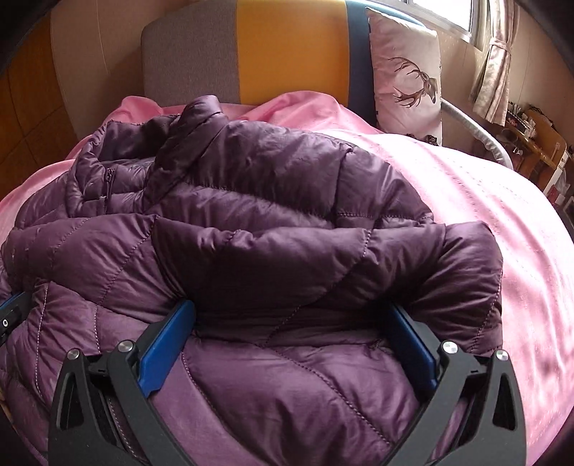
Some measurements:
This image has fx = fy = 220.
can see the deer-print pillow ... yes
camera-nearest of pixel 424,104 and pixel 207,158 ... pixel 207,158
